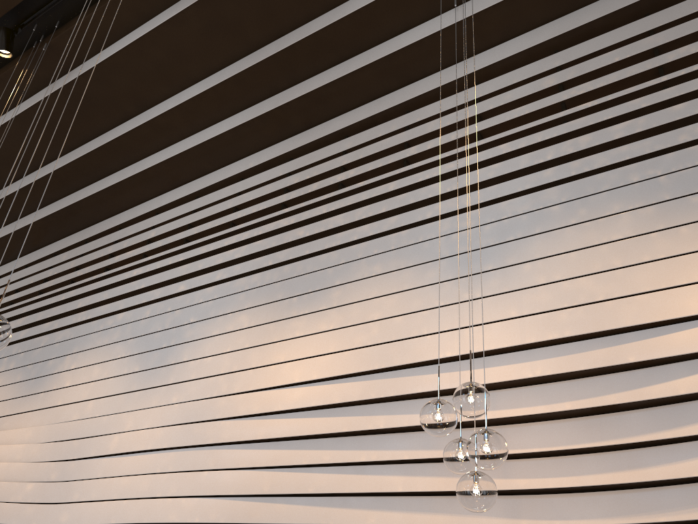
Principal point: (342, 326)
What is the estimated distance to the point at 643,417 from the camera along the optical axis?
3036 mm

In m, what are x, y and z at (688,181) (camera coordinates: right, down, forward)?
(1.87, -0.79, 3.25)

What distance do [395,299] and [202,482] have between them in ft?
6.08

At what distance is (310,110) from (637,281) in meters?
3.22

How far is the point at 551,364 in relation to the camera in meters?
3.26

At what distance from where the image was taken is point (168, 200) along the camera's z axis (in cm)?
626

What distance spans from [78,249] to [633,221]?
19.5 feet

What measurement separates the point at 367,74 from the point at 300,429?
2896 millimetres

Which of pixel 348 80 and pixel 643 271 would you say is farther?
pixel 348 80

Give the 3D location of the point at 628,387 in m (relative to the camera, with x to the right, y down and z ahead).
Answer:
(1.46, 0.31, 3.06)

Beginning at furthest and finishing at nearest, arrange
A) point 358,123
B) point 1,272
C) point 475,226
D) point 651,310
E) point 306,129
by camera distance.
point 1,272 → point 306,129 → point 358,123 → point 475,226 → point 651,310

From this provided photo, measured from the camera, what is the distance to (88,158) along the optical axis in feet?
20.6

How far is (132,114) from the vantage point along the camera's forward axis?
5928 millimetres

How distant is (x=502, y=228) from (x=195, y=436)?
259cm

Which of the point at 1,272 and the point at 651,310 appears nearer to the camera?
the point at 651,310

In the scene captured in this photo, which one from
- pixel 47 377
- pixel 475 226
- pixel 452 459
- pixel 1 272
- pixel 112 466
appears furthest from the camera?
pixel 1 272

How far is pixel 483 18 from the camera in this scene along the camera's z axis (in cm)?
435

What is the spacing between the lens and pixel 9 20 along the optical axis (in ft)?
17.9

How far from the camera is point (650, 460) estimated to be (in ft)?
9.82

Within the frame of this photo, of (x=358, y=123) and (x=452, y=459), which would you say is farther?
(x=358, y=123)

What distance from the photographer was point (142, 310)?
18.0 ft

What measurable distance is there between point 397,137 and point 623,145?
179cm

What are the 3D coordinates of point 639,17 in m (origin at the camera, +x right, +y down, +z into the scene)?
(2.01, -2.09, 4.06)
